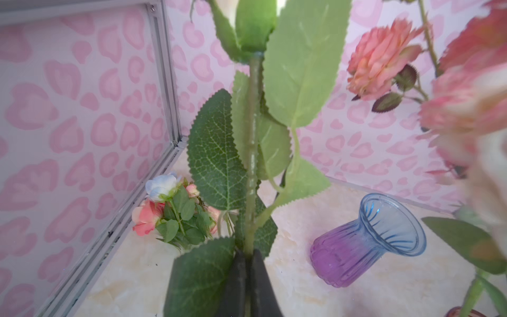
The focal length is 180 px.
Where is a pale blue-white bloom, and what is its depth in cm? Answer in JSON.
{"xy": [159, 186], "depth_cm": 40.3}
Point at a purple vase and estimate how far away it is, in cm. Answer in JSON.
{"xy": [349, 248], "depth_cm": 34.3}
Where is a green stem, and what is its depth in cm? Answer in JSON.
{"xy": [250, 204], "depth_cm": 8.4}
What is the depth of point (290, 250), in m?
0.453
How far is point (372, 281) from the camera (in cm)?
43.5
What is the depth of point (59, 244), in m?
0.354
